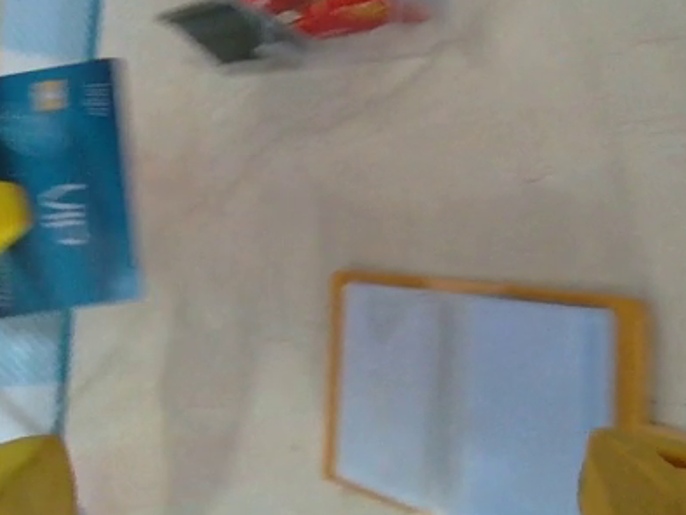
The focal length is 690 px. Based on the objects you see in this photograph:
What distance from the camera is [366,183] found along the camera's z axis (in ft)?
1.126

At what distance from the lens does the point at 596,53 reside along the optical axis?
0.813 ft

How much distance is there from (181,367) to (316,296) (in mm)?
164

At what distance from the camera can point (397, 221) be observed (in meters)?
0.325

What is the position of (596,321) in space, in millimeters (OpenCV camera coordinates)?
(87, 22, 240)

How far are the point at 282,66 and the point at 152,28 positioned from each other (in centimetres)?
20.5

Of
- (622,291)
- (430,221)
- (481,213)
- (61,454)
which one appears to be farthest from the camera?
(430,221)

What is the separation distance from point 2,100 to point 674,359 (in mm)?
242

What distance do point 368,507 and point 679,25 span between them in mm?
248

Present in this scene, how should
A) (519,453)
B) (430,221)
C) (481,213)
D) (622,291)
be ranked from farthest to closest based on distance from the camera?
(430,221), (481,213), (519,453), (622,291)

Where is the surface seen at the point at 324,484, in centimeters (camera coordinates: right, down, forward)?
(-1.0, 11.8, 36.4)

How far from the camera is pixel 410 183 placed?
31.9 cm

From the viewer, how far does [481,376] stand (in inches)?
10.93

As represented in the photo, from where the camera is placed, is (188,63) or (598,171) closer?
(598,171)

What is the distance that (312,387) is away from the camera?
0.373 m

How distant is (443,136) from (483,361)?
3.90 inches

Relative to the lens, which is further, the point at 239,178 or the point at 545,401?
the point at 239,178

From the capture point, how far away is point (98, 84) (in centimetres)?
23.0

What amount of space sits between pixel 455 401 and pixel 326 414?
3.67 inches

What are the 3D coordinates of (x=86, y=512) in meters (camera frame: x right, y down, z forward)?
(-0.235, 0.233, 0.628)

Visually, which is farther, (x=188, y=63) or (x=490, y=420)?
(x=188, y=63)

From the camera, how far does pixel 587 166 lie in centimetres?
25.1

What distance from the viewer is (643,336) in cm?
23.3
